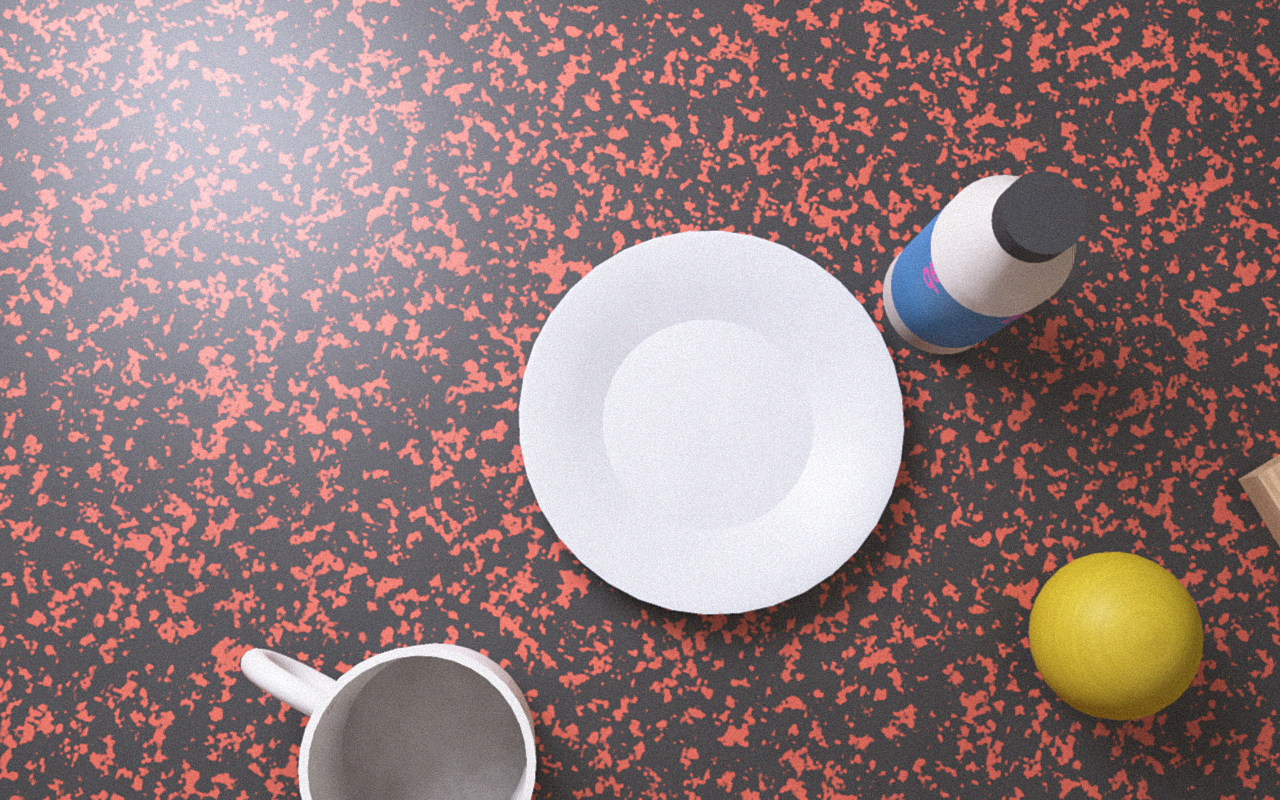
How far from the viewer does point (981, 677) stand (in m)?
0.632

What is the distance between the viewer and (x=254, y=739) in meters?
0.608

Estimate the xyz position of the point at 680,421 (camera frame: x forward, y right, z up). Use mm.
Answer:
(635, 17, -9)

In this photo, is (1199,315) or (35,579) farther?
(1199,315)

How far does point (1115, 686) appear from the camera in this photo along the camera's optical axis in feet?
1.891

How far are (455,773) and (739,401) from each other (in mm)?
192

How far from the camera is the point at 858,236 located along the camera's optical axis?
657mm

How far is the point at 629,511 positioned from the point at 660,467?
0.023 m

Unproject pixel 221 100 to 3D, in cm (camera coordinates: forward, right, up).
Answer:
(64.6, -17.9, 12.8)

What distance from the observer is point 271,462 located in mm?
624

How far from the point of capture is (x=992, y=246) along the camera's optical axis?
1.771ft

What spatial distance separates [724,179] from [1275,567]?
29.0 cm

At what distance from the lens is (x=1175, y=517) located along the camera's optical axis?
64.8 cm

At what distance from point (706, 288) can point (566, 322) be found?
6.2 centimetres

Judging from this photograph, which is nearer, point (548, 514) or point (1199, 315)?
point (548, 514)

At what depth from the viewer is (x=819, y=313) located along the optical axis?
0.636 meters
